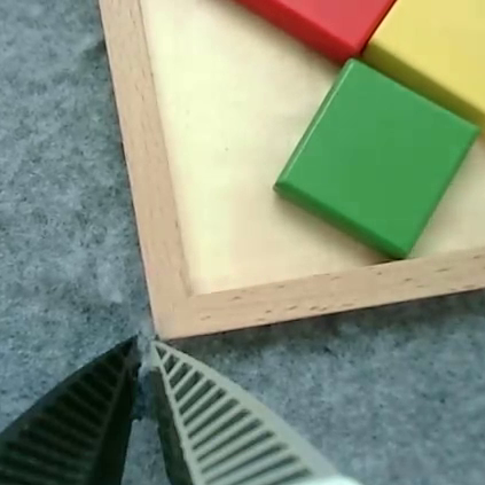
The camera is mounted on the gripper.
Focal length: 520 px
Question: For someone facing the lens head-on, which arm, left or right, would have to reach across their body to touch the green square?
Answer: Right.

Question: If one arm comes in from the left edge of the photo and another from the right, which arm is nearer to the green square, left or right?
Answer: Right.

